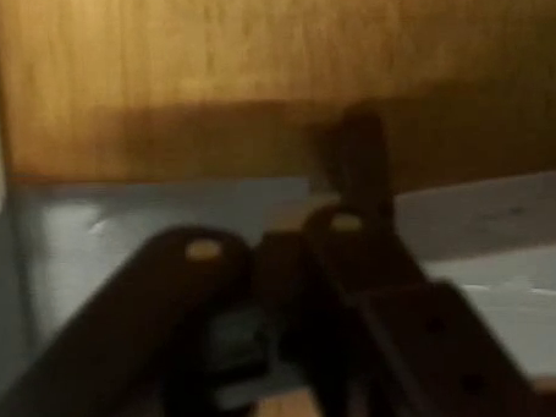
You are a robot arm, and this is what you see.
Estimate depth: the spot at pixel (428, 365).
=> 9.0 cm
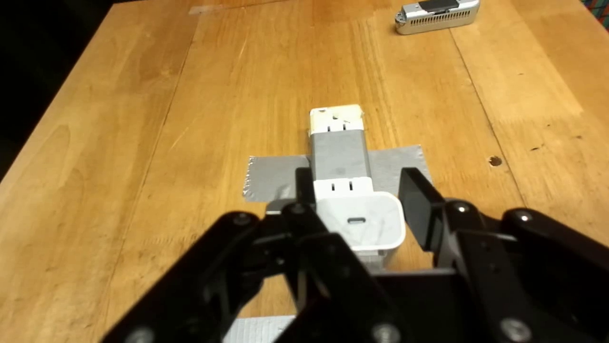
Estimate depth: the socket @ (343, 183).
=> 25.6 cm
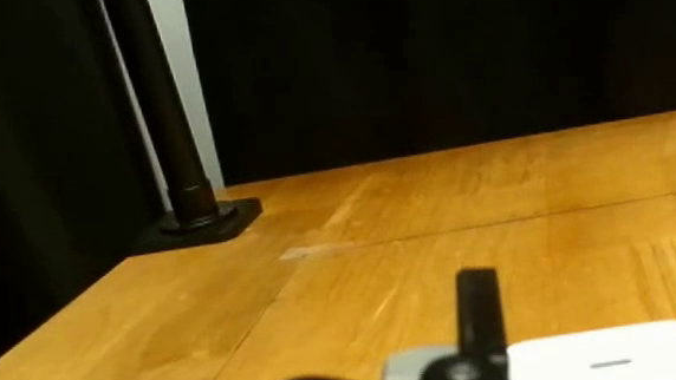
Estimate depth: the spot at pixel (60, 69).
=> 71.0 cm
